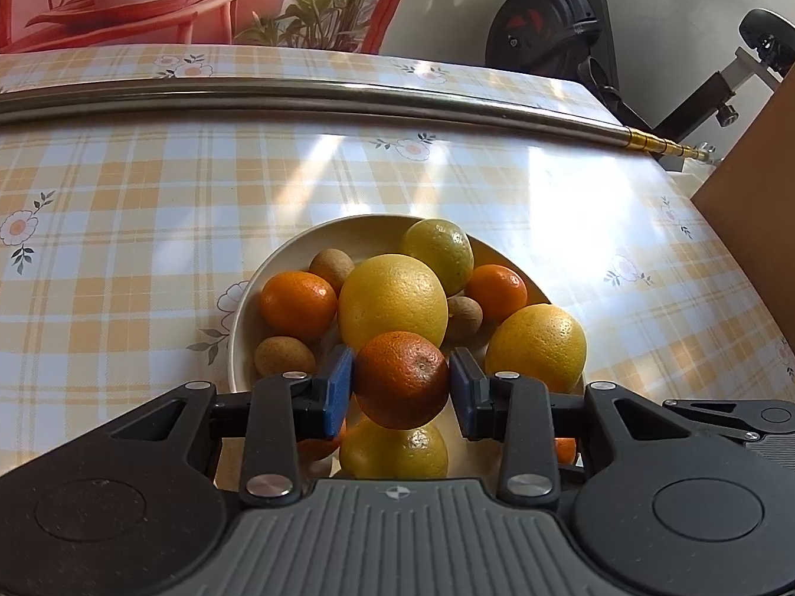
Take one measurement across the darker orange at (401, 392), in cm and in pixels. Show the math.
Actual size ≈ 3.2 cm
Edge pixels: (401, 331), (401, 429)
Apparent size = 429 - 331 = 98 px
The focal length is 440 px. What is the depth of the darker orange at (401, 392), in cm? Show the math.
Distance = focal length * actual size / apparent size = 440 * 3.2 / 98 = 14.4 cm
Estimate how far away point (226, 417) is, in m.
0.09
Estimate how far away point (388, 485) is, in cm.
6.1
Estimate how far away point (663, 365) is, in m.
0.30
